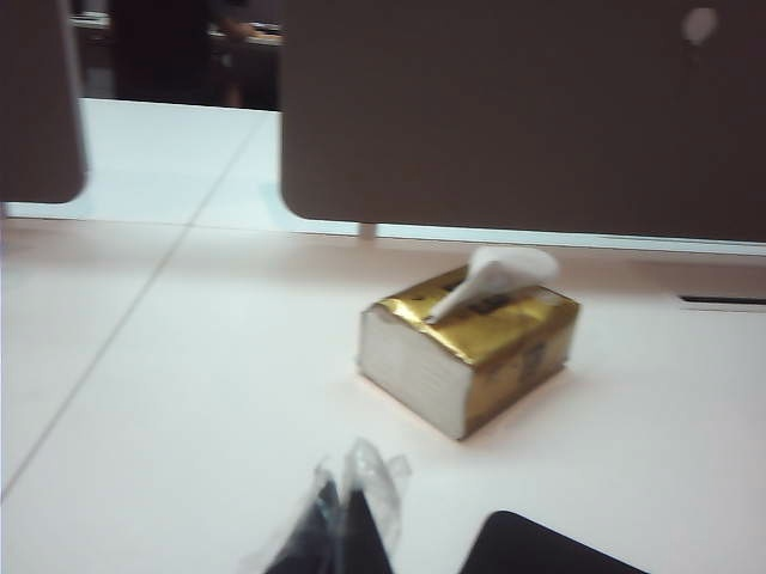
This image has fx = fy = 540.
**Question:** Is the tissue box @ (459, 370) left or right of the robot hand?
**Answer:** Right, judging by the image.

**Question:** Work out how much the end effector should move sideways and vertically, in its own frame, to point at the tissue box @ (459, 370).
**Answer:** Move 1.8 in to the right and 4.8 in down.

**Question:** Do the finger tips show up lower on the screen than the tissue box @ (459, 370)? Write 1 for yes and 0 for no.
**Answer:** 1.

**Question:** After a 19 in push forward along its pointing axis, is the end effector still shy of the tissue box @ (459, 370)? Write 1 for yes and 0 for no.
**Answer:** 0

